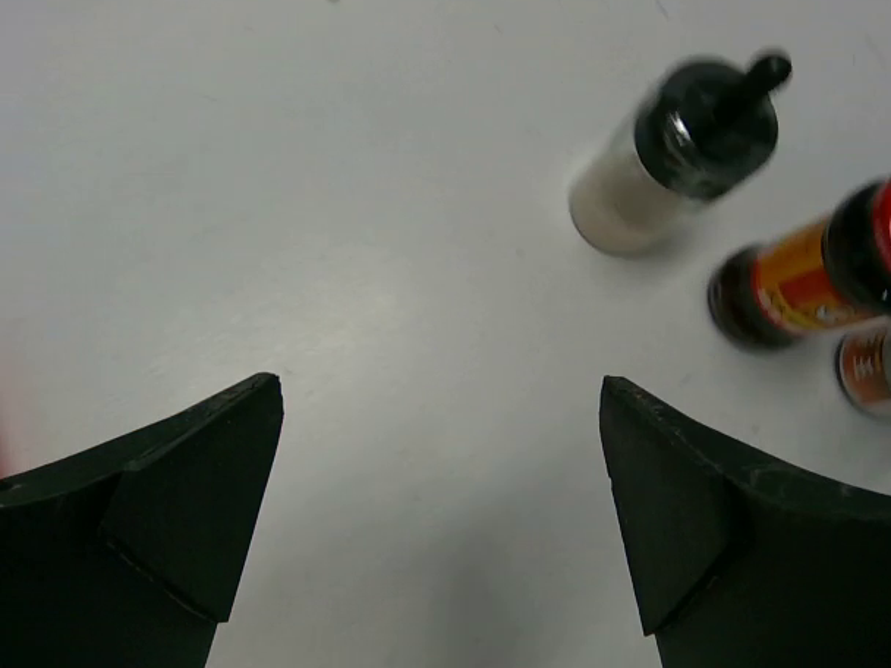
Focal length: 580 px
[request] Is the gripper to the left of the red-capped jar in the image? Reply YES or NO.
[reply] YES.
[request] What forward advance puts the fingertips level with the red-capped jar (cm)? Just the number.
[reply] 9.9
